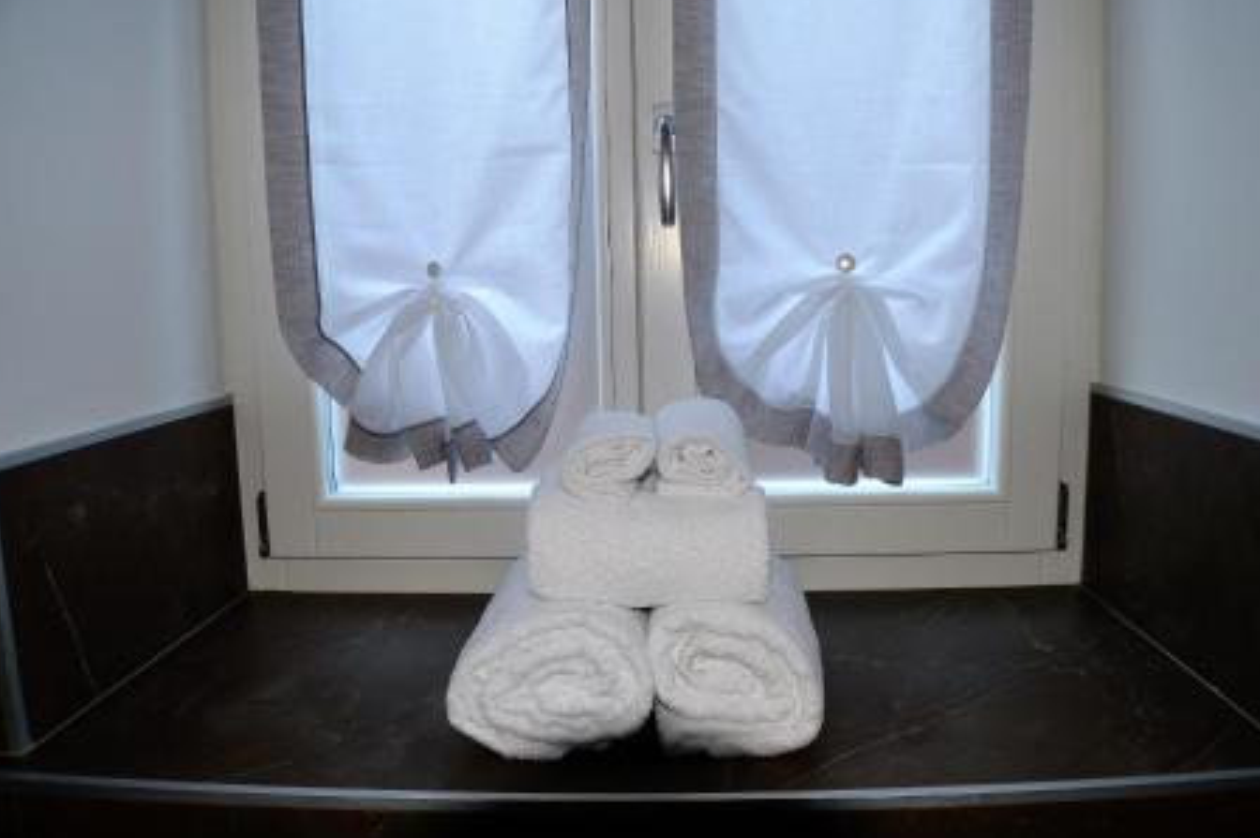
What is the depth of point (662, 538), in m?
0.900
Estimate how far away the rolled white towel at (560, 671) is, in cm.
85.7
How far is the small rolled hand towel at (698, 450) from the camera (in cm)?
95.5
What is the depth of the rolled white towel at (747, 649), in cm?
86.5
